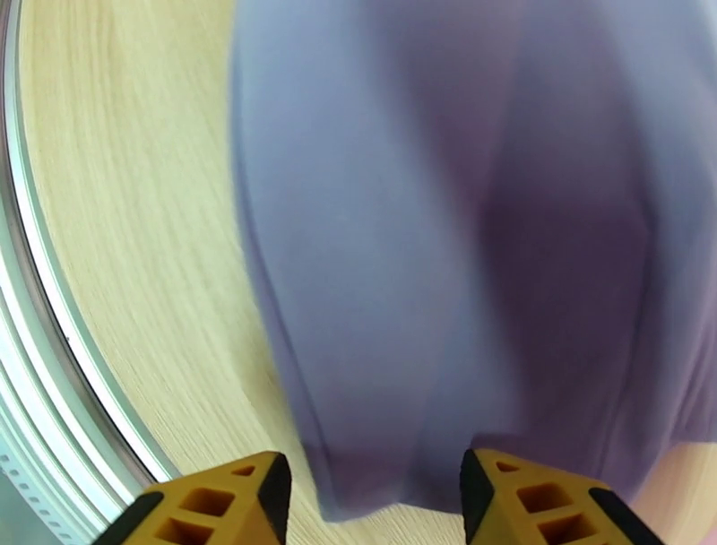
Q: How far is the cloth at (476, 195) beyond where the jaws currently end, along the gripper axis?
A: Approx. 4.3 cm
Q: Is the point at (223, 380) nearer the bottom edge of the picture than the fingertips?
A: No
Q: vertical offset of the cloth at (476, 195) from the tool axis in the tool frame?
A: Up: 6.0 cm
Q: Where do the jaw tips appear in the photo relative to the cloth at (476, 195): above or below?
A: Below
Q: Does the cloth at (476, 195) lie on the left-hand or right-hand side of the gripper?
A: Right
